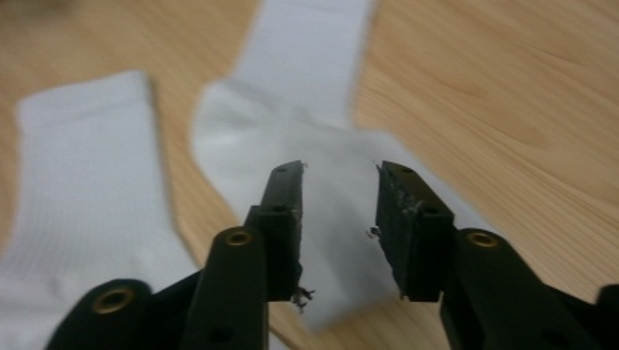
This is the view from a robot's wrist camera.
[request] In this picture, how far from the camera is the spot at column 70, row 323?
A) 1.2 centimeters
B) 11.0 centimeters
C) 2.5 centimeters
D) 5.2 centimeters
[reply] D)
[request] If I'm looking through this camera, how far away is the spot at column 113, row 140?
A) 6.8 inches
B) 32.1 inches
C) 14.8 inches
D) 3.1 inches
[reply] A)
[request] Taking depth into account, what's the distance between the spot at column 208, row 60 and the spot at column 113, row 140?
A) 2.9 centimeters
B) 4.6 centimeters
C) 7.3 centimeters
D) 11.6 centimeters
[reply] C)
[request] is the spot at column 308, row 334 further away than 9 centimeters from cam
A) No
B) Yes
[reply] B)
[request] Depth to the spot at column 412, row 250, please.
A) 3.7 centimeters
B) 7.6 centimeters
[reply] B)
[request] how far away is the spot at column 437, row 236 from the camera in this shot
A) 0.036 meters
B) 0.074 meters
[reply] B)
